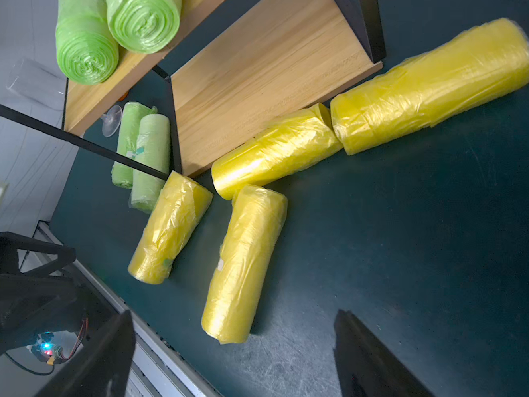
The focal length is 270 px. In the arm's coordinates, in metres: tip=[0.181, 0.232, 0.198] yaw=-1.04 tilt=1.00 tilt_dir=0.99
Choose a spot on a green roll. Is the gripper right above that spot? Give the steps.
Green roll: at (144, 0)
Spot straight below the gripper: (349, 312)
Offset right in the image ≈ -0.058 m
Offset up in the image ≈ 0.185 m
Image right, in the arm's axes = (cos(yaw), sin(yaw)) = (cos(-1.04), sin(-1.04)) = (0.506, -0.862)
Image up, in the arm's axes = (-sin(yaw), cos(yaw)) = (0.862, 0.506)
Move = offset right · image right + offset up · image up = -0.058 · (0.506, -0.862) + 0.185 · (0.862, 0.506) = (0.130, 0.144) m
Goal = tip + move = (0.181, 0.232) + (0.130, 0.144) = (0.311, 0.376) m
Length of the move = √(0.130² + 0.144²) = 0.194 m
Lined up (within 0.02 m)? 0.194 ≥ 0.02, so no
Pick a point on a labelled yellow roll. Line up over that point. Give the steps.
Labelled yellow roll: at (184, 200)
Spot straight below the gripper: (349, 312)
Offset right in the image ≈ -0.163 m
Offset up in the image ≈ 0.114 m
Image right, in the arm's axes = (cos(yaw), sin(yaw)) = (cos(-1.04), sin(-1.04)) = (0.506, -0.862)
Image up, in the arm's axes = (-sin(yaw), cos(yaw)) = (0.862, 0.506)
Move = offset right · image right + offset up · image up = -0.163 · (0.506, -0.862) + 0.114 · (0.862, 0.506) = (0.016, 0.198) m
Goal = tip + move = (0.181, 0.232) + (0.016, 0.198) = (0.197, 0.430) m
Length of the move = √(0.016² + 0.198²) = 0.199 m
Already lined up (within 0.02 m)? 0.199 ≥ 0.02, so no
